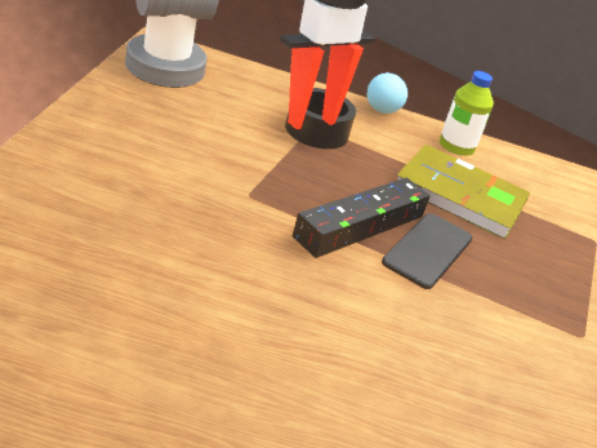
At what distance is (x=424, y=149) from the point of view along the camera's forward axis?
47.43 inches

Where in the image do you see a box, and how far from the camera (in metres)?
[359,216], 0.993 metres

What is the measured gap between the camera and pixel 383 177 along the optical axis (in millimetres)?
1151

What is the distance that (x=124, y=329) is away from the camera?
819 mm

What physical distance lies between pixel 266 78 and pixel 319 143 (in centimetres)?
21.2

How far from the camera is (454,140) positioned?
124.4 centimetres

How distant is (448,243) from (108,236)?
425 millimetres

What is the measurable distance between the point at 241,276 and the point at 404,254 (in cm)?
21.4

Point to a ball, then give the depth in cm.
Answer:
(387, 93), 126.7 cm

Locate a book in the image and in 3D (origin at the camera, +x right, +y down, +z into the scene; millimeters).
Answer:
(466, 190), at (242, -48, 1134)

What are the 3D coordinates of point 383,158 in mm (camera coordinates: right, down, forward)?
(129, -99, 1196)

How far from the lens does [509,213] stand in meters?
1.109

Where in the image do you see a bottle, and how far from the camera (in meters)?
(468,115), 1.213 meters

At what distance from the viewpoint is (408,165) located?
1154 millimetres

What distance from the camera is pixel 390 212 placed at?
1.022 m

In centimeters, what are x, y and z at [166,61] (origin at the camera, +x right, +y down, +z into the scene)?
(-19.9, -24.7, 121.7)

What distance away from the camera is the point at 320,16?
27.66 inches
